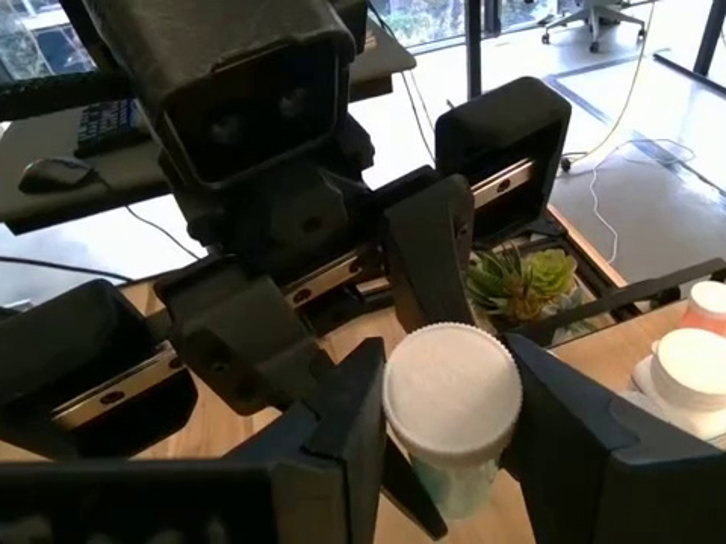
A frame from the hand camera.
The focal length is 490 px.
[INFO] sensor-to-point at <676, 162> distance: 2142 mm.
[INFO] sensor-to-point at <607, 89> distance: 2735 mm.
[INFO] the point at <658, 357> depth value: 227 mm.
[INFO] farthest of the point at <109, 194> and the point at <369, 395>: The point at <109, 194>.
[INFO] proximity winner the point at <673, 207> vs the point at <145, 330>: The point at <145, 330>.
[INFO] point-to-point distance the point at <145, 330>–the point at <676, 162>: 2555 mm.
